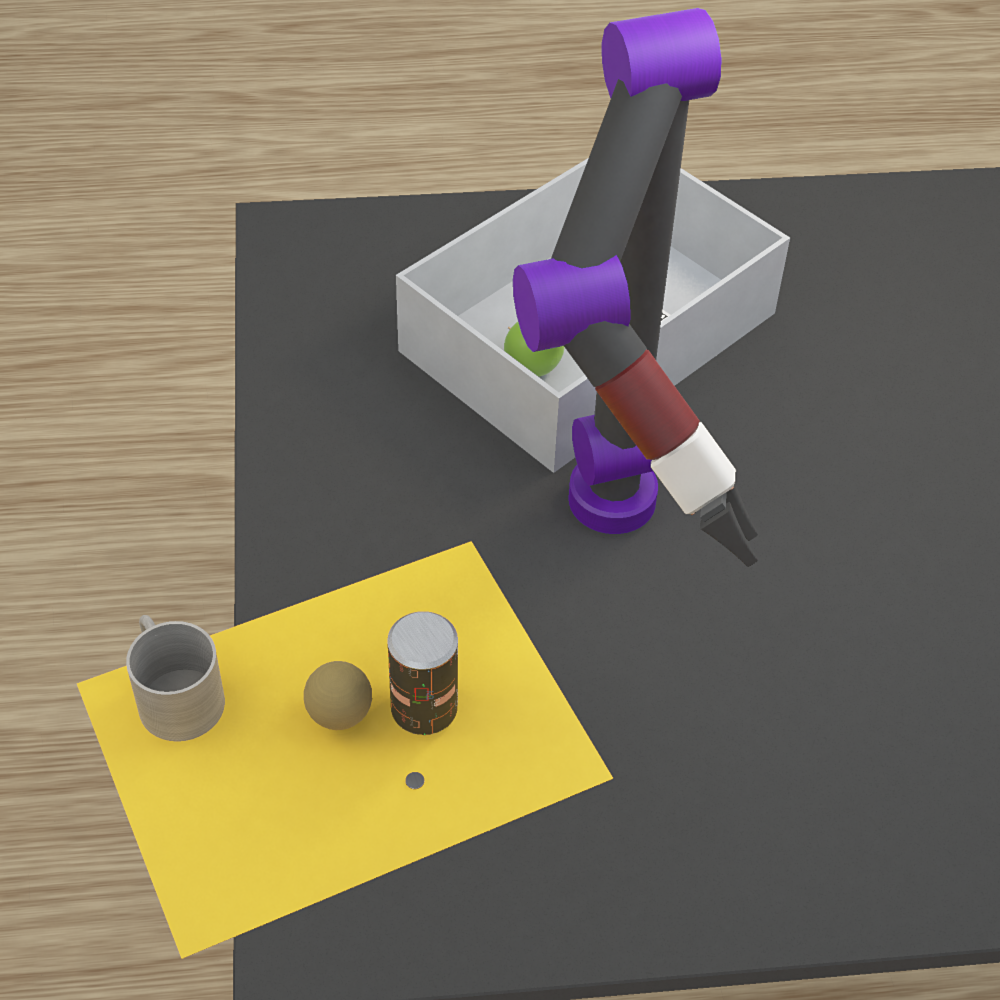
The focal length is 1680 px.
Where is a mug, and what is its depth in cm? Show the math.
Position in the image: (175, 669)
Edge pixels: (164, 623), (186, 740)
Size in the image = sqrt((186 - 164)^2 + (740 - 623)^2) = 119 px
Physical size: about 11.5 cm
Depth = focal length * physical size / size in the image = 1680 * 11.5 / 119 = 162.4 cm
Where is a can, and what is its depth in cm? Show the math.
Position in the image: (423, 672)
Edge pixels: (389, 673), (457, 673)
Size in the image = 457 - 389 = 68 px
Physical size: about 6.4 cm
Depth = focal length * physical size / size in the image = 1680 * 6.4 / 68 = 158.1 cm
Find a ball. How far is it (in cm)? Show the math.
Position in the image: (337, 695)
Edge pixels: (303, 695), (371, 695)
Size in the image = 371 - 303 = 68 px
Physical size: about 6.5 cm
Depth = focal length * physical size / size in the image = 1680 * 6.5 / 68 = 160.6 cm
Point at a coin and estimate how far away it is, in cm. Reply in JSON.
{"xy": [414, 780], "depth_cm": 160.7}
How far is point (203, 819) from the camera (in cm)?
157.7
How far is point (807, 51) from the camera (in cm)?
392.1
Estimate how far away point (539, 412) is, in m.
1.820
